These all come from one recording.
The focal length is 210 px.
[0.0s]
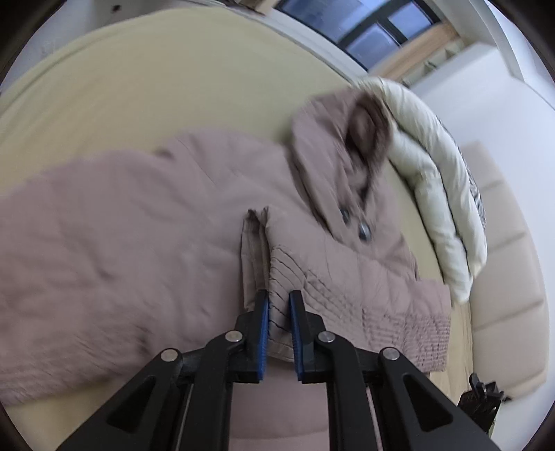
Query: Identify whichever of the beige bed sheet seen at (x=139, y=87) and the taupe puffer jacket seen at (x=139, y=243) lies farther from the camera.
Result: beige bed sheet
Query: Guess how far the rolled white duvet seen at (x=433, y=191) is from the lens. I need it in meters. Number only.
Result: 0.576
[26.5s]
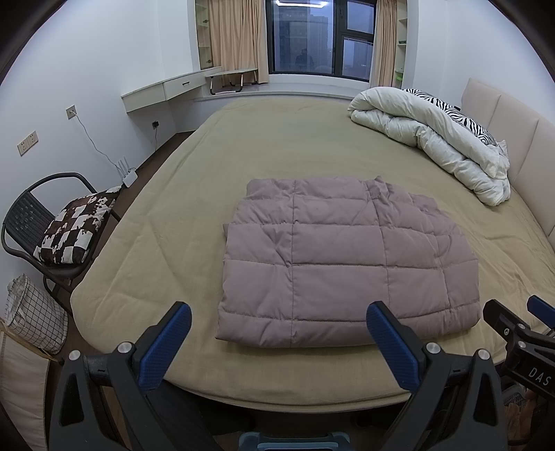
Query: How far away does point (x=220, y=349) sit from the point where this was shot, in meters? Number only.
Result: 0.296
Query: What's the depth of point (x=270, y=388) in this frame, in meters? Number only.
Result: 0.262
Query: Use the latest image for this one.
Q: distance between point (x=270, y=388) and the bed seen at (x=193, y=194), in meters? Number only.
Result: 0.510
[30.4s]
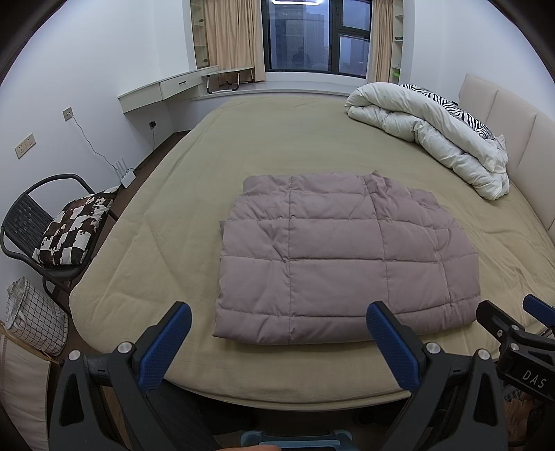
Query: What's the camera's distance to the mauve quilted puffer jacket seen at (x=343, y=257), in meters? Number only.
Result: 0.298
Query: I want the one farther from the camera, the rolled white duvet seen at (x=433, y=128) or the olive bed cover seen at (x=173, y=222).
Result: rolled white duvet
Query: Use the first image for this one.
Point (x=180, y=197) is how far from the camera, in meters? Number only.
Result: 0.153
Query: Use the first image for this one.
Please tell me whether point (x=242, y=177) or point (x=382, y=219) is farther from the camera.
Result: point (x=382, y=219)
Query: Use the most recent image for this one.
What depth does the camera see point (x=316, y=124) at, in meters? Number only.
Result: 0.919
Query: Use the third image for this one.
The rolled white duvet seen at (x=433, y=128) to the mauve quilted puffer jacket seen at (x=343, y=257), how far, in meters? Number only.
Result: 0.901
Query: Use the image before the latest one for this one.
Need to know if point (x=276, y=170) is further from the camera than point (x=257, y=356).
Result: Yes.
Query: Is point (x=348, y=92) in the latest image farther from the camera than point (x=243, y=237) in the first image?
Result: Yes.
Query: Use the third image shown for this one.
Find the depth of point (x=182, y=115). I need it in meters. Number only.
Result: 2.126
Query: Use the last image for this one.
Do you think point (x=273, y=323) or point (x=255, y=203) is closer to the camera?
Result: point (x=273, y=323)
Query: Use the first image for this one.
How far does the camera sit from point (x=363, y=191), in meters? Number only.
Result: 0.336
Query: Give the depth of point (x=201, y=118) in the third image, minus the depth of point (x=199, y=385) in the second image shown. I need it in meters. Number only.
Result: 1.912
